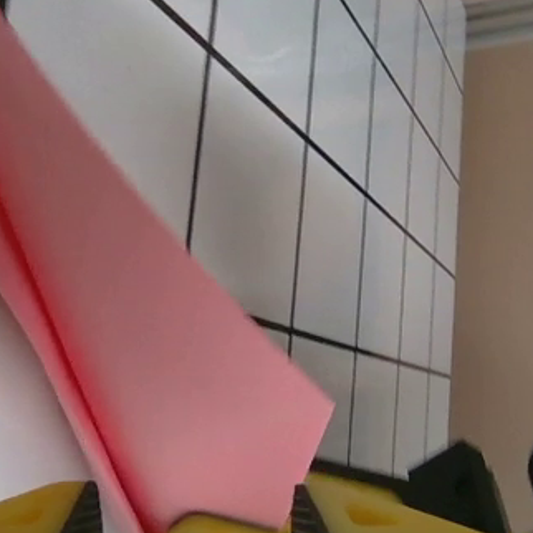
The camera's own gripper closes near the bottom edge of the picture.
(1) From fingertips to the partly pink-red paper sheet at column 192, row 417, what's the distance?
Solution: 0.050 m
